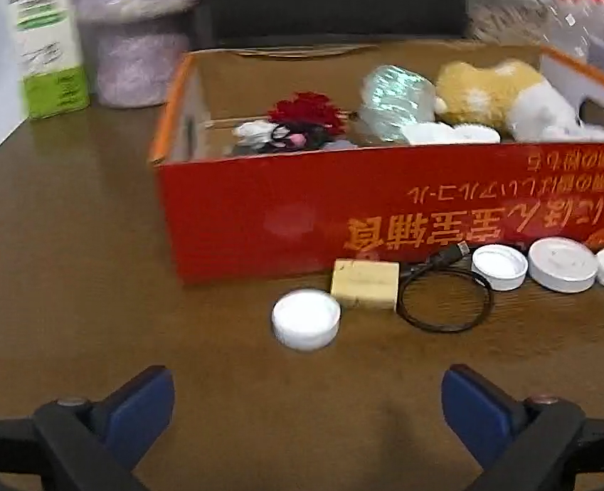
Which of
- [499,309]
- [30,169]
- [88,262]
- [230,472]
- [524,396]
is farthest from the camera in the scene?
[30,169]

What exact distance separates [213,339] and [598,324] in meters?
0.190

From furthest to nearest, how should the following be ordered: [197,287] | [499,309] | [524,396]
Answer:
[197,287]
[499,309]
[524,396]

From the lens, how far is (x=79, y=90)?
0.531m

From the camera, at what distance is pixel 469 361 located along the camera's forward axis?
22.2cm

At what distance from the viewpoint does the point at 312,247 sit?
0.871 ft

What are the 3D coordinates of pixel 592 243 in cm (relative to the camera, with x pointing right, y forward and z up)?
(17.3, 28.3, 0.1)

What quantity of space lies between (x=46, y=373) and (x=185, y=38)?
0.404m

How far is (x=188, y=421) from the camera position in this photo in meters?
0.201

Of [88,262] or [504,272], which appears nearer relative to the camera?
[504,272]

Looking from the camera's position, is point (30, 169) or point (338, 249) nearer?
point (338, 249)

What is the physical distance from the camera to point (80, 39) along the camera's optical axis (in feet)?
1.655

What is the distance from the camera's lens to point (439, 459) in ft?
0.596

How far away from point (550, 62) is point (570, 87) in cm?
4.0

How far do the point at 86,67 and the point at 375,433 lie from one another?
1.660 feet

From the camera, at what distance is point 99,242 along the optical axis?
31.3 centimetres

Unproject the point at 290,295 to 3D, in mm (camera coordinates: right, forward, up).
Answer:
(-5, 249, -24)

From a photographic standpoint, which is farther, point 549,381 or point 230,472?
point 549,381

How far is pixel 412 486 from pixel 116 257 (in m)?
0.209

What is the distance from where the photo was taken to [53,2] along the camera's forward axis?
0.470 metres

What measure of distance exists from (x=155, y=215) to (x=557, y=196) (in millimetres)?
246

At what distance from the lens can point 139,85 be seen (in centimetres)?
51.3

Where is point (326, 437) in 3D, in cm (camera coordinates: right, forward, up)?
(0.9, 19.3, -7.3)
